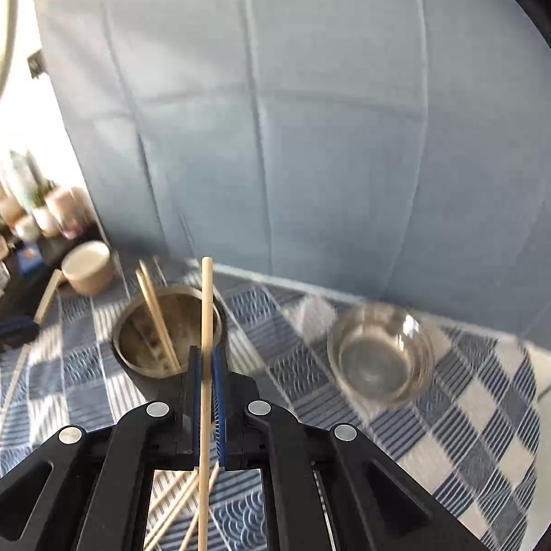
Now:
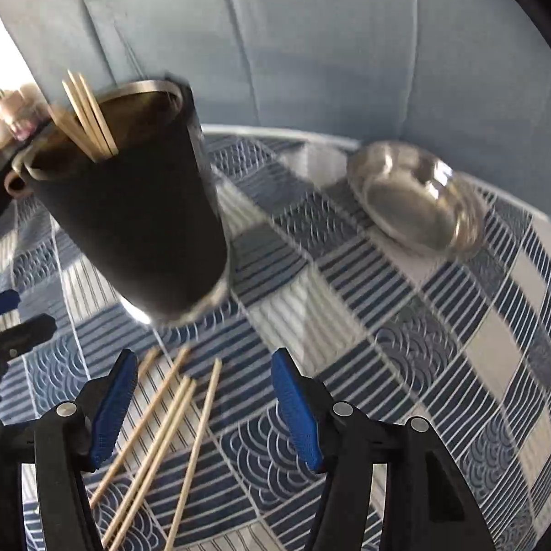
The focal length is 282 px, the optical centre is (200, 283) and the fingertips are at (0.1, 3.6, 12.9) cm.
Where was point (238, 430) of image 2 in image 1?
[225, 506]
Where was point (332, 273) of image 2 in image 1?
[304, 412]
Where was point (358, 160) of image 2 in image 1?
[341, 321]
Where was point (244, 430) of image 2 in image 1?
[229, 506]
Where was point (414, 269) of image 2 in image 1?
[367, 409]
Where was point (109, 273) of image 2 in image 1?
[148, 395]
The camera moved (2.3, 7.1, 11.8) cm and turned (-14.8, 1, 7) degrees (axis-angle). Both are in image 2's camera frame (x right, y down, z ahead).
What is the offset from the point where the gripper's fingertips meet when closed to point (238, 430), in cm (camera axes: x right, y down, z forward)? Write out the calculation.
In image 1: (225, 506)
Lens distortion: too large to triangulate
Depth: about 18.4 cm
Right of the camera: about 2.8 cm
Down from the camera: about 10.7 cm
Offset = (right, down, depth) - fingertips = (2.8, 10.7, 18.4) - (0.1, 3.6, 12.9) = (2.7, 7.1, 5.5) cm
Between the fingers? no
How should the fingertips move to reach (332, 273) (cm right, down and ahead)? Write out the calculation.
In image 1: (304, 412)
Lens distortion: too large to triangulate
Depth: about 23.0 cm
Right of the camera: about 11.7 cm
Down from the camera: about -0.9 cm
Offset = (right, down, depth) - fingertips = (11.7, -0.9, 23.0) - (0.1, 3.6, 12.9) = (11.6, -4.5, 10.1) cm
Between the fingers? no
